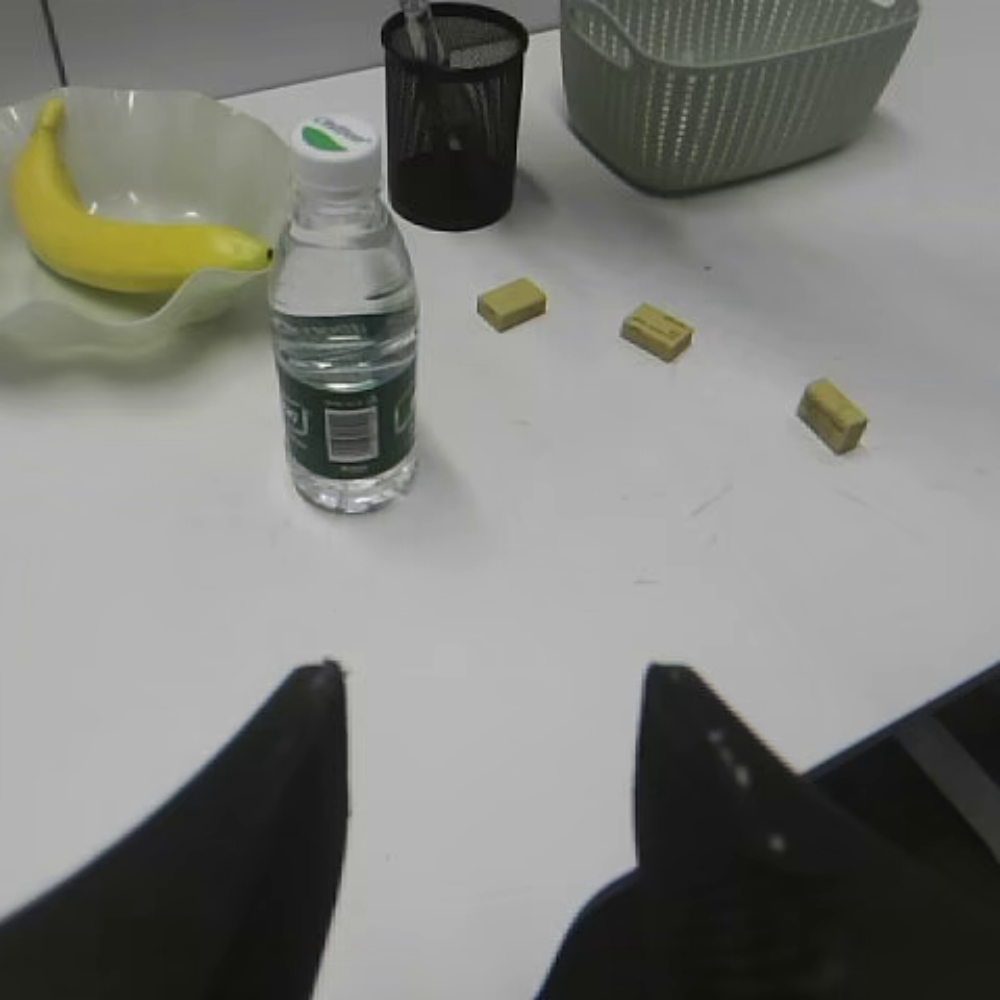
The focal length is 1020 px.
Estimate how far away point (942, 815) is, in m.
1.081
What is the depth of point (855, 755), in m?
0.386
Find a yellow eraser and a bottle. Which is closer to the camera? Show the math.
Yellow eraser: at (834, 417), depth ≈ 48.2 cm
Bottle: at (344, 282), depth ≈ 36.1 cm
Compare the depths: 36.1 < 48.2
Closer: bottle
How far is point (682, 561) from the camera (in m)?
0.441
